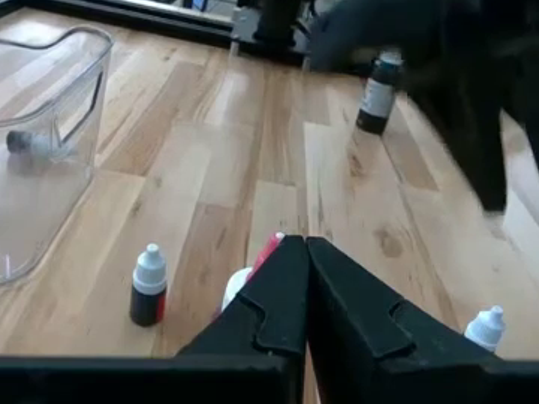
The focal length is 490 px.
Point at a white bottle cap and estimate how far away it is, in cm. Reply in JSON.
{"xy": [151, 264], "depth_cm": 25.3}
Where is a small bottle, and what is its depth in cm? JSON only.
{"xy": [148, 294], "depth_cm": 25.8}
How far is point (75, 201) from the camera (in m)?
0.35
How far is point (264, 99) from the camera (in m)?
0.58
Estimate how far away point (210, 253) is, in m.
0.33
